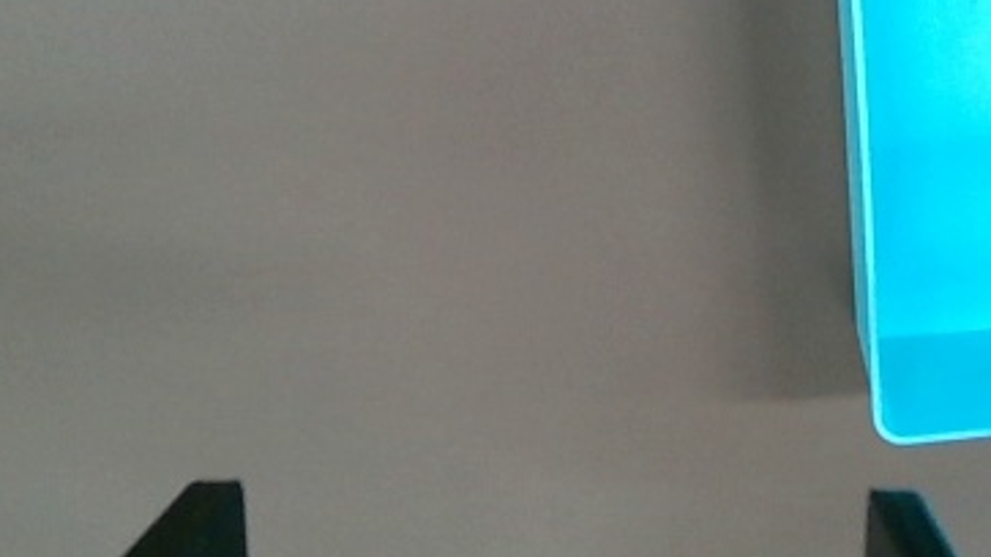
Projected onto the approach axis, the distance from the fingertips to the bin at pixel (853,96) comes to 14.4 inches.
The sideways correction needed to align the end effector with the bin at pixel (853,96) is 4.8 inches to the right.
In the wrist view, the vertical jog that puts the tool tip in line with the bin at pixel (853,96) is 1.3 inches up.
